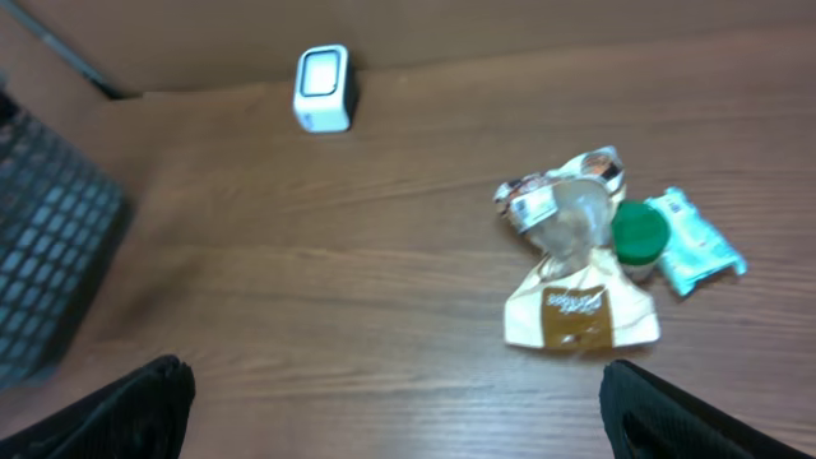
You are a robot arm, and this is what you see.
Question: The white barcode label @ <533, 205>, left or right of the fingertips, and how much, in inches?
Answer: That's 5.7 inches to the right.

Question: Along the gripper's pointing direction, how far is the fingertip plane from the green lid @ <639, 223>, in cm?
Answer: About 31.8 centimetres along the axis.

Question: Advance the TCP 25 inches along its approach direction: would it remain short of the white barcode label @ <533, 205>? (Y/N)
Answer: N

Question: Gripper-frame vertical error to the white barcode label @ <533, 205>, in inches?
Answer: The gripper should go 4.0 inches down.

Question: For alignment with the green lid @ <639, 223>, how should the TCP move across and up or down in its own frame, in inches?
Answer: Go 9.5 inches to the right and 4.0 inches down.

